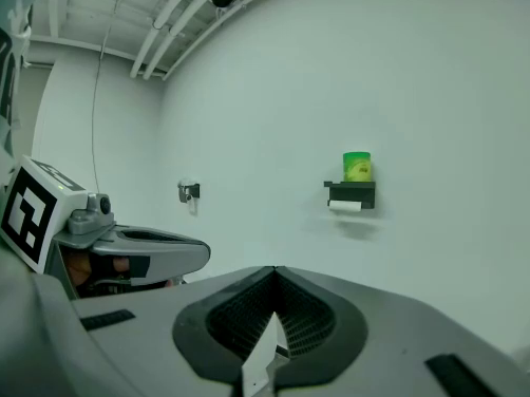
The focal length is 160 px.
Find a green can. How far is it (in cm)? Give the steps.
Position in the image: (358, 166)
Opposite edges: (343, 167), (371, 167)
Size in the image = 371 - 343 = 28 px
True size ≈ 8.8 cm
Depth = focal length × true size / size in the image = 160 × 8.8 / 28 = 50.3 cm
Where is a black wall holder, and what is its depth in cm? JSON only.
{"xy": [351, 196], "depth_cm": 51.1}
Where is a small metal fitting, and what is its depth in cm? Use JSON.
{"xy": [188, 190], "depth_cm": 114.6}
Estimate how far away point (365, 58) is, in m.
0.497
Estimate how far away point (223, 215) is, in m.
0.975
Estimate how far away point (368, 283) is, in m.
0.497
